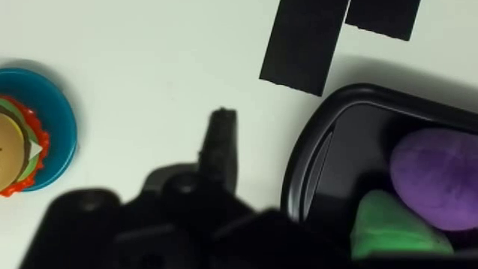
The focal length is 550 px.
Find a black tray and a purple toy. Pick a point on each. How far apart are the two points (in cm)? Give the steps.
Black tray: pixel (356, 127), depth ≈ 41.9 cm
Purple toy: pixel (452, 170), depth ≈ 36.0 cm
Offset across the image ≈ 5.9 cm
Depth offset = 41.9 - 36.0 = 5.9 cm
Straight-line distance = sqrt(offset across the image^2 + depth offset^2) = sqrt(5.9^2 + 5.9^2) = 8.3 cm
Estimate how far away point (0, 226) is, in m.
0.457
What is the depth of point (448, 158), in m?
0.364
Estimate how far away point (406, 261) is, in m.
0.096
